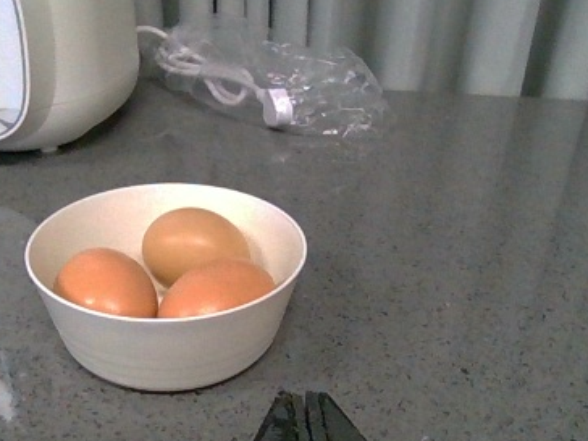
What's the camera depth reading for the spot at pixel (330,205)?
16.9 in
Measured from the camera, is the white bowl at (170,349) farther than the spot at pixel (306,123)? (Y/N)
N
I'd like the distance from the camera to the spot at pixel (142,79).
26.2 in
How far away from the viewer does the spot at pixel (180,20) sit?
26.2 in
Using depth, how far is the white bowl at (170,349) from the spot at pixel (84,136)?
13.0 in
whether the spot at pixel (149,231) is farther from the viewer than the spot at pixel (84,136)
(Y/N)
N
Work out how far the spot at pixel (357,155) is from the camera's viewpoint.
20.3 in
